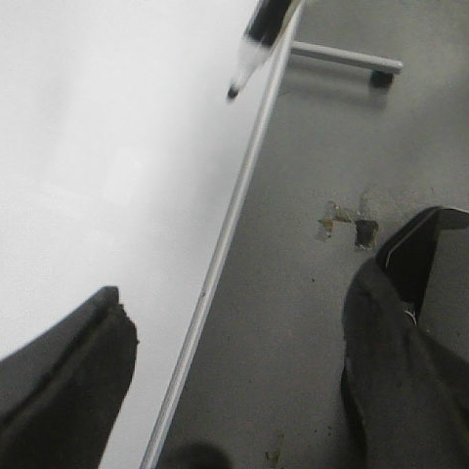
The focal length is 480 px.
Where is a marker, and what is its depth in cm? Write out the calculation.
Location: (272, 17)
Edge pixels: (242, 38), (271, 53)
Size in pixels = sqrt((271 - 242)^2 + (53 - 38)^2) = 33 px
Physical size ≈ 1.3 cm
Depth = focal length * physical size / size in pixels = 480 * 1.3 / 33 = 18.9 cm
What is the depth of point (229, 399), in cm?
107.6
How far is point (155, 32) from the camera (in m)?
0.39
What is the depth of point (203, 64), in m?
0.43
